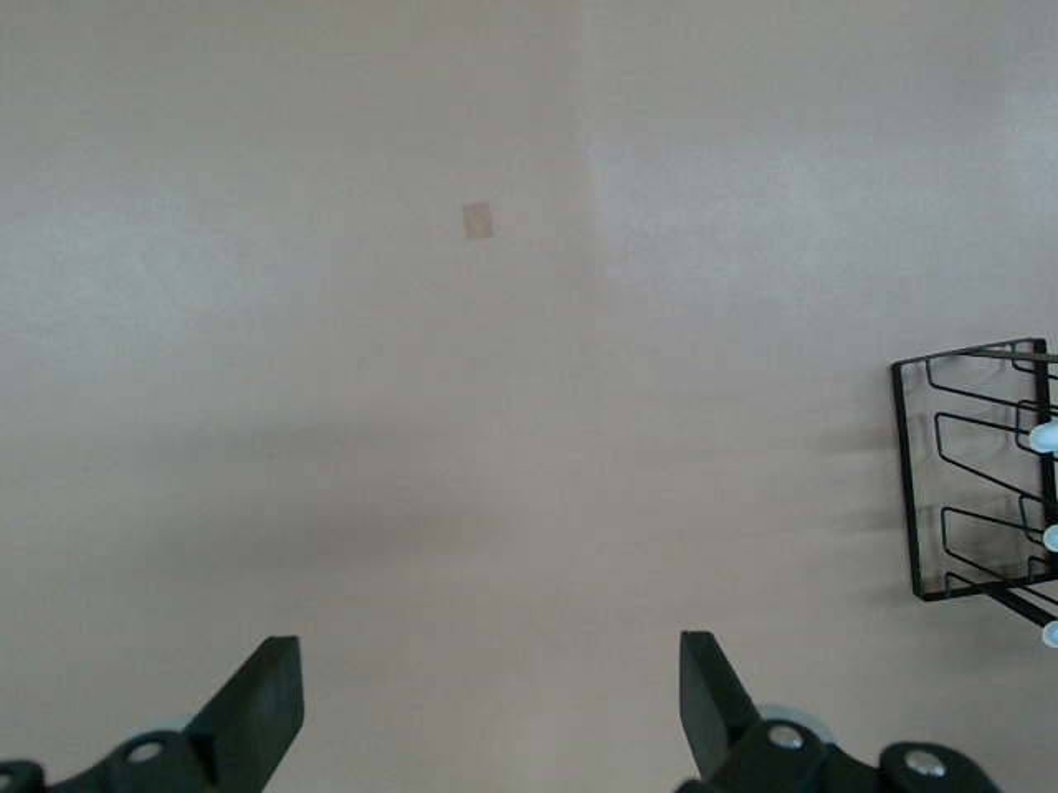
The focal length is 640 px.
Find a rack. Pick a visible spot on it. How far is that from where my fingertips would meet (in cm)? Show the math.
Where the fingertips would meet: at (493, 645), depth ≈ 16.4 cm
Rack: at (976, 463), depth ≈ 57.8 cm
Forward = object depth - fingertip depth = 57.8 - 16.4 = 41.4 cm
Right of the fingertips ≈ 41.2 cm
Down from the fingertips ≈ -0.8 cm
Straight-line distance = √(forward² + right² + down²) = √(41.4² + 41.2² + (-0.8)²) = 58.4 cm
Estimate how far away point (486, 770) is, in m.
0.615
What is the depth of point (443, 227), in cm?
54.7
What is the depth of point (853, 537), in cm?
58.7
